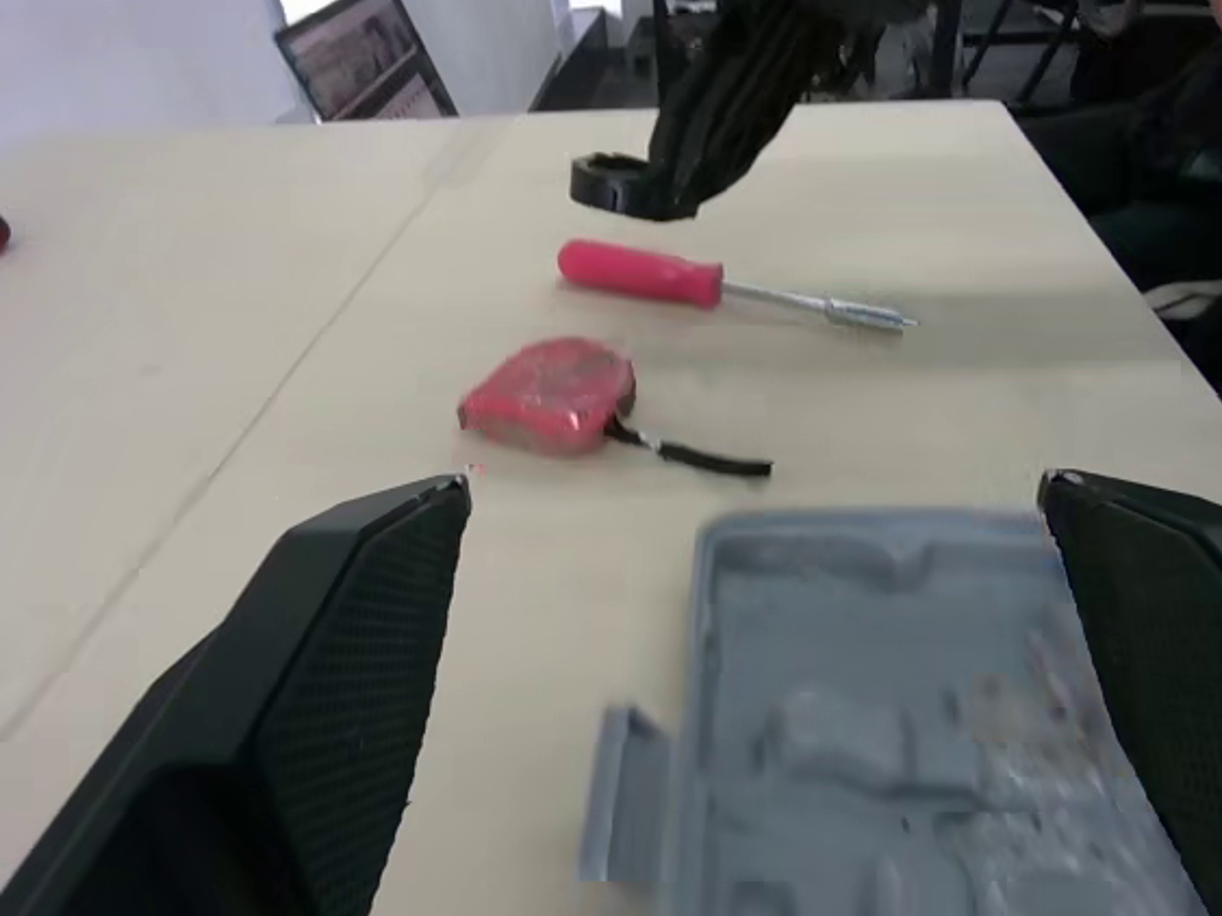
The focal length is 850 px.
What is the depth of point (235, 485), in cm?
33.7
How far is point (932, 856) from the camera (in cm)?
19.4
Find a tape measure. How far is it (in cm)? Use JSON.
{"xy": [552, 393], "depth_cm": 33.4}
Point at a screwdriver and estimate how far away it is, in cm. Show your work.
Position in the image: (641, 270)
Edge pixels: (561, 258), (917, 324)
Size in the image = sqrt((917 - 561)**2 + (324 - 258)**2) = 362 px
Physical size ~ 18.0 cm
Distance from the camera = focal length * physical size / size in the image = 850 * 18.0 / 362 = 42.3 cm
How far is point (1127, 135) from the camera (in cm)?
104.6
